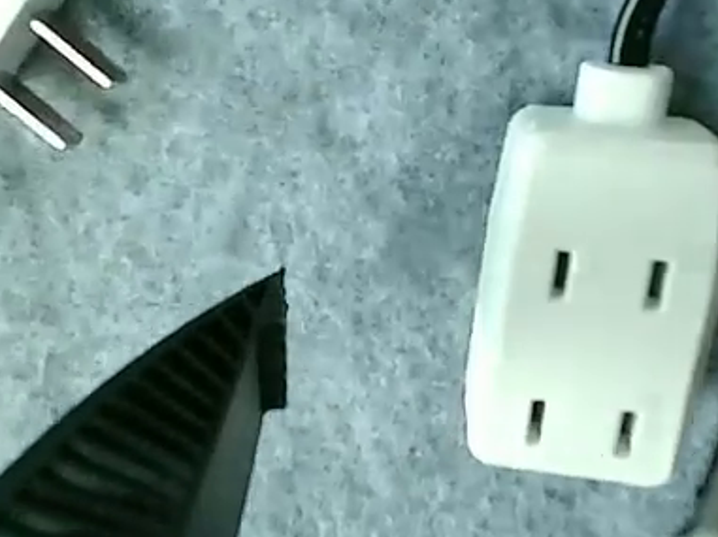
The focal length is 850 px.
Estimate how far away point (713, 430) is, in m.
0.131
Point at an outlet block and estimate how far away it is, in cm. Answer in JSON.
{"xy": [596, 277], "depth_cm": 10.7}
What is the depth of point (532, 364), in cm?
11.2
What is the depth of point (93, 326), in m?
0.143
